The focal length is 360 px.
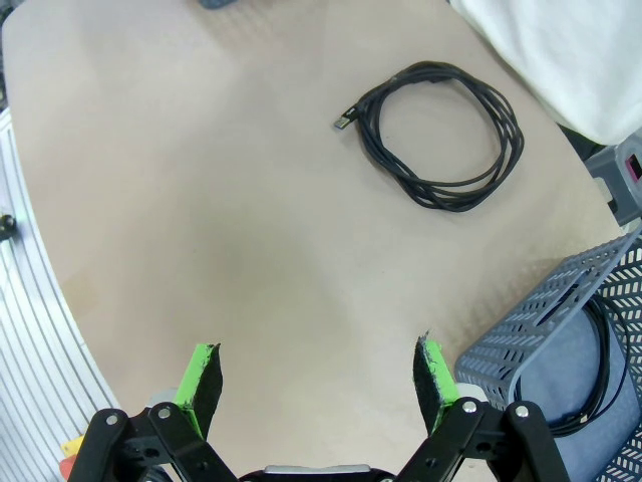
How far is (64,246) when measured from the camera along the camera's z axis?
1.078 ft

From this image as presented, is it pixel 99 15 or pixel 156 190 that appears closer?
pixel 156 190

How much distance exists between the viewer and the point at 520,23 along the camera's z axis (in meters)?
0.342

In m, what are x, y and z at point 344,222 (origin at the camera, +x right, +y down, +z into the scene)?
(0.022, -0.025, 0.342)

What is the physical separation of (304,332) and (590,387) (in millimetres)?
340

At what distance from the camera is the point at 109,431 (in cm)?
7.8

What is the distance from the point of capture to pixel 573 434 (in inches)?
12.14

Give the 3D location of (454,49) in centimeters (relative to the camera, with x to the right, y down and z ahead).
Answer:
(16.7, -24.9, 38.3)

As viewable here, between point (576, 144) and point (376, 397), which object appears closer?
point (376, 397)

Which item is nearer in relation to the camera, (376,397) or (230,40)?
(376,397)

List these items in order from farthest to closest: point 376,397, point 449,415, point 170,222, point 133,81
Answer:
point 133,81
point 170,222
point 376,397
point 449,415

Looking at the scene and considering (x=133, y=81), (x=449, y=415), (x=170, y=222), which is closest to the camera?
(x=449, y=415)

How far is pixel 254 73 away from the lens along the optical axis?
1.201 feet

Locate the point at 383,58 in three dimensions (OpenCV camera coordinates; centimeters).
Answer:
(7.2, -22.0, 37.5)

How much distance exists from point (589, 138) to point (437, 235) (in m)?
0.249

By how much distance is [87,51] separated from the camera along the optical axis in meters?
0.370

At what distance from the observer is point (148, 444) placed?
83 mm

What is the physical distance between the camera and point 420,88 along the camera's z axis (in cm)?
37.0

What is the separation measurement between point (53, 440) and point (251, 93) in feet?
1.984

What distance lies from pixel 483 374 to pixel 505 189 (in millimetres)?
206

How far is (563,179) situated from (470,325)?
8.48 inches

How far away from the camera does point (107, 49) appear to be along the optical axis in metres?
0.370

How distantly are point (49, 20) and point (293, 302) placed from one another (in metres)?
0.600
